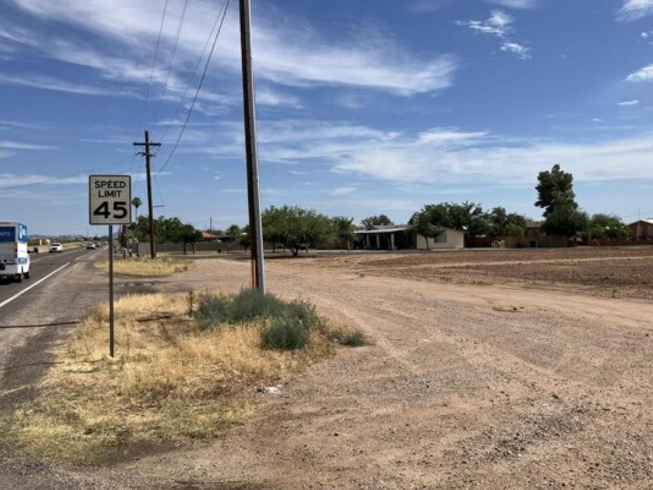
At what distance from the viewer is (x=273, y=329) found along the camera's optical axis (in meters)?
11.0

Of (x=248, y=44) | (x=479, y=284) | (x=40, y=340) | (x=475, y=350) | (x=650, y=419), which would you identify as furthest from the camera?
(x=479, y=284)

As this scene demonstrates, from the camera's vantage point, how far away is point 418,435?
6171 millimetres

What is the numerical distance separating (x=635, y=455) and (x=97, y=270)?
1753 inches

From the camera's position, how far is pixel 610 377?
8.50m

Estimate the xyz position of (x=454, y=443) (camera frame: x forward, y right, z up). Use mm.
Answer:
(5896, 1176, -1824)

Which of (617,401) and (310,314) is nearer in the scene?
(617,401)

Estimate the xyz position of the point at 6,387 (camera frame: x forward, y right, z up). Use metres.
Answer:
(8.53, -4.24, -1.90)

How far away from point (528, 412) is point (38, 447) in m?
4.91

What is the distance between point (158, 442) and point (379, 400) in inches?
104

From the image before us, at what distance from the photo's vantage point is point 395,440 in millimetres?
6051

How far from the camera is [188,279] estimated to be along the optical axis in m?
34.5

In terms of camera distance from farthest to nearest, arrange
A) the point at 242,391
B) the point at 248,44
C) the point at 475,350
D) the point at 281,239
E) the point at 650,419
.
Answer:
the point at 281,239, the point at 248,44, the point at 475,350, the point at 242,391, the point at 650,419

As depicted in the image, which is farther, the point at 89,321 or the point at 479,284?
the point at 479,284

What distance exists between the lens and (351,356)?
10.5m

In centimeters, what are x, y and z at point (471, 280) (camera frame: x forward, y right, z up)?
(3024, 684, -170)

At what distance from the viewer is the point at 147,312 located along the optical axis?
55.2 ft

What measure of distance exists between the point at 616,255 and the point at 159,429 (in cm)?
5960

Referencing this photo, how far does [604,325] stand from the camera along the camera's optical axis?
13.5 metres

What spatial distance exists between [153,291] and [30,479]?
68.6 feet

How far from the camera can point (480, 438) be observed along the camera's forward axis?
602 centimetres

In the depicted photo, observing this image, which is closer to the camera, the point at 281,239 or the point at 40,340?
the point at 40,340

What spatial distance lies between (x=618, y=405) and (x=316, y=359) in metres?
4.57
